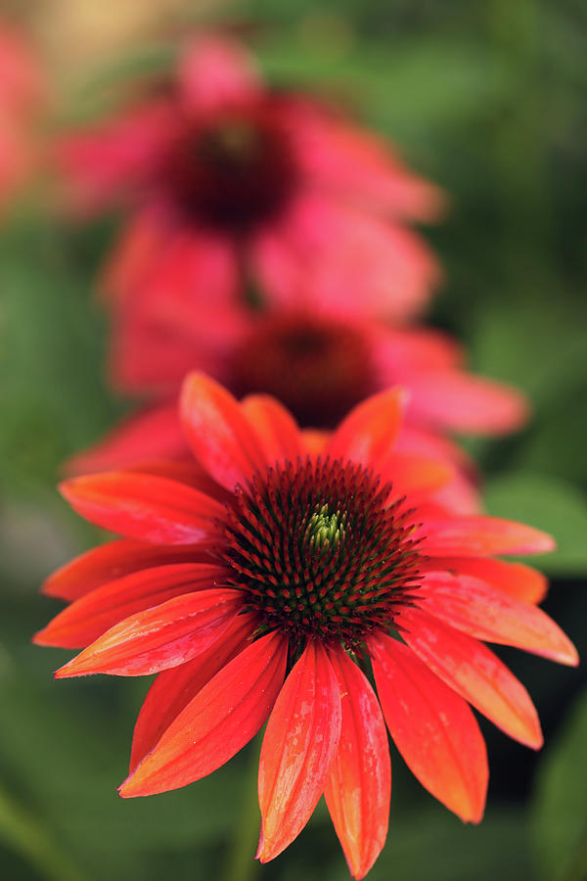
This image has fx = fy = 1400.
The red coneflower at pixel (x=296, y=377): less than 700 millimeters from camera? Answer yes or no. yes
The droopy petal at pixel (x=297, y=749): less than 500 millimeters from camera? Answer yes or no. yes
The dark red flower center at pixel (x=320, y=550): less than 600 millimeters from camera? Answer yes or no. yes
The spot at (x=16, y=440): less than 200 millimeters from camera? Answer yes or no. no
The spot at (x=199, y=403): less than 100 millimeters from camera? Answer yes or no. no
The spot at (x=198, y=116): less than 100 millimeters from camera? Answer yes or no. no
